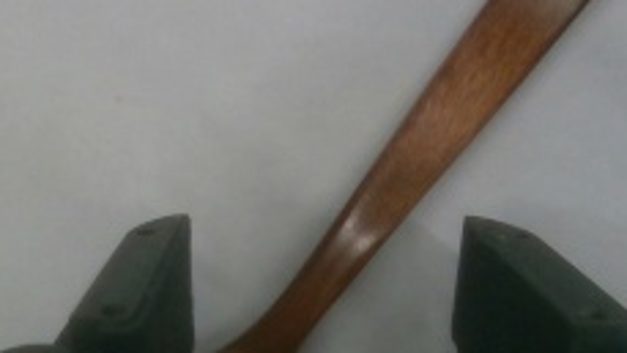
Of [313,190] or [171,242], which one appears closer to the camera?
[171,242]

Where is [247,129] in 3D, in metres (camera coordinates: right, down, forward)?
(-0.014, -0.009, 0.122)

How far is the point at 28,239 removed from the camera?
0.12 meters

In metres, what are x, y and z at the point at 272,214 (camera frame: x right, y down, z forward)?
(-0.009, 0.008, 0.121)

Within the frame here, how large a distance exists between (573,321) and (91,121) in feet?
0.32

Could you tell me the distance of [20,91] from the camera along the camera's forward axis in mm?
123

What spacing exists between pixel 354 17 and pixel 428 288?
0.186 feet

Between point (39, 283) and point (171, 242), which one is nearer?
point (171, 242)

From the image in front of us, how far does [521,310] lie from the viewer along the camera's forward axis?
7.9cm

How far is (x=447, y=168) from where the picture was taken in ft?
0.38

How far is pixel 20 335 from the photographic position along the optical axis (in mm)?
119

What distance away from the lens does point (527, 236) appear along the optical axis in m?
0.09

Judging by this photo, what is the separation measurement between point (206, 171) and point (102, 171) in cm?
2.2

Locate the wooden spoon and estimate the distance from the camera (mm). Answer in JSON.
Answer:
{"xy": [431, 121], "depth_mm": 117}

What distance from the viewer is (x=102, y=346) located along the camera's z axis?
0.06 meters

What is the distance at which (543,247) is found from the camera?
88 millimetres

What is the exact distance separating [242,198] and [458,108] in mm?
46

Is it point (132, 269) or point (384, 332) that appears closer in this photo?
point (132, 269)
